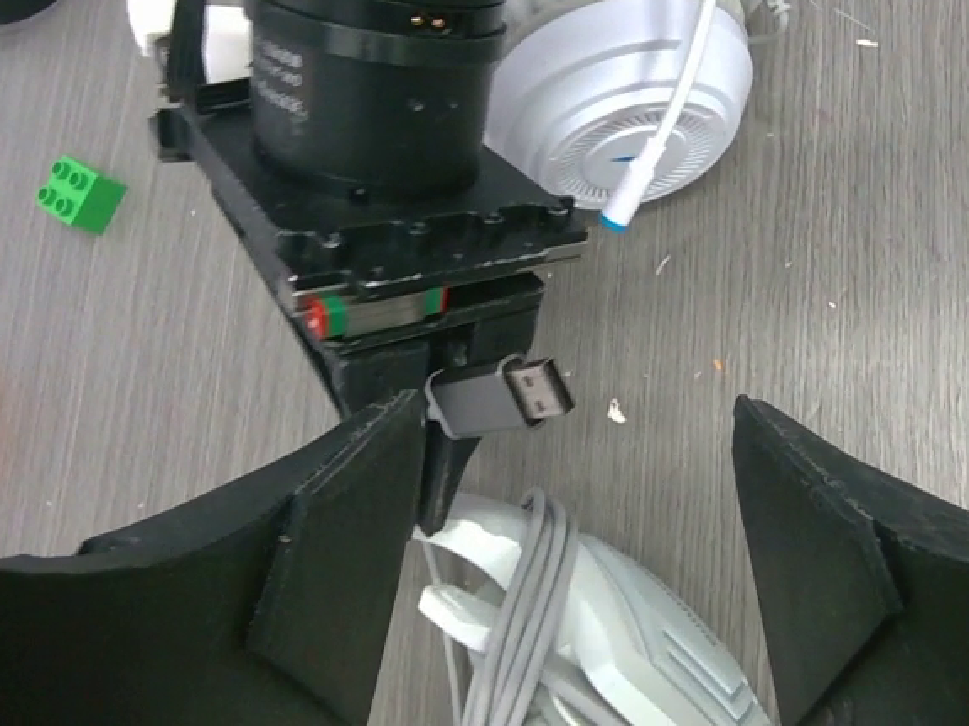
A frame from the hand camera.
Query: Were both items moved onto the same ray from the camera without changing their distances, which would be the occluded one, the green brick at x=80, y=196 or the white over-ear headphones at x=626, y=68?
Result: the green brick
Query: Adding atmospheric haze in post, where far objects fade toward gray, which of the green brick at x=80, y=196 or the white over-ear headphones at x=626, y=68 would keep more of its original color?
Result: the white over-ear headphones
Query: Supposing the image were spun a quarter turn four times, would the ear cup at x=600, y=17 lie to the right or left of the green brick at x=80, y=196?
Result: right
Query: If pixels are streamed from the bottom row upward, does the green brick at x=80, y=196 arrive after the ear cup at x=600, y=17?
Result: no
Query: Once the picture is rotated 180 degrees, which would have the smaller top-origin y pixel value, the ear cup at x=600, y=17 or the green brick at x=80, y=196?
Result: the green brick
